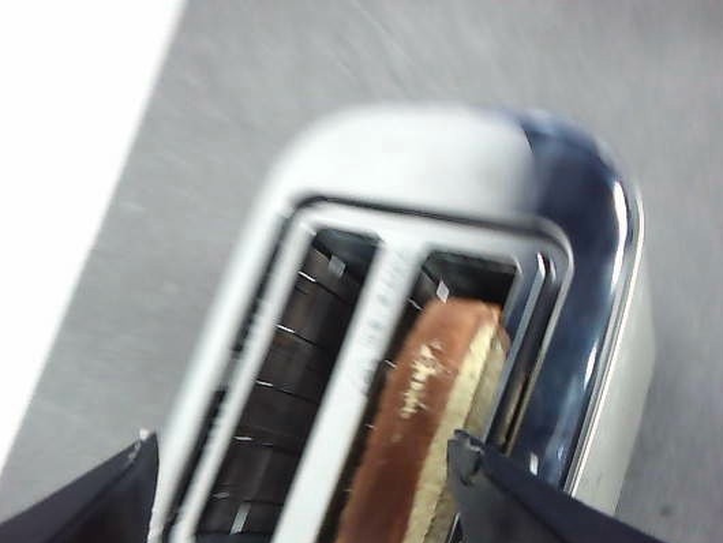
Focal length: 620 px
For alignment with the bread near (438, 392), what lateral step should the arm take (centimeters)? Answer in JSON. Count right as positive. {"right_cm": 4.1}
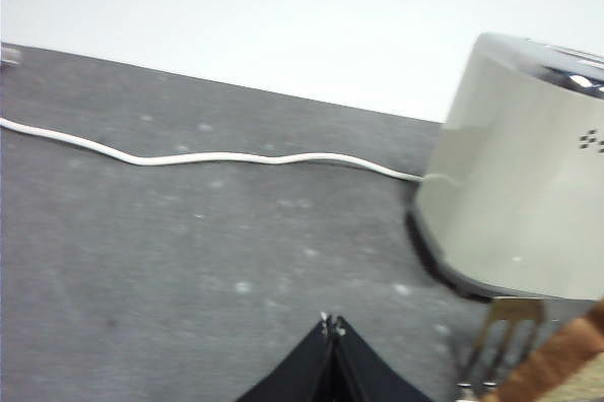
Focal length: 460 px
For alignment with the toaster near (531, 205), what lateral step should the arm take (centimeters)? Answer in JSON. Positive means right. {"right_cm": 13.6}
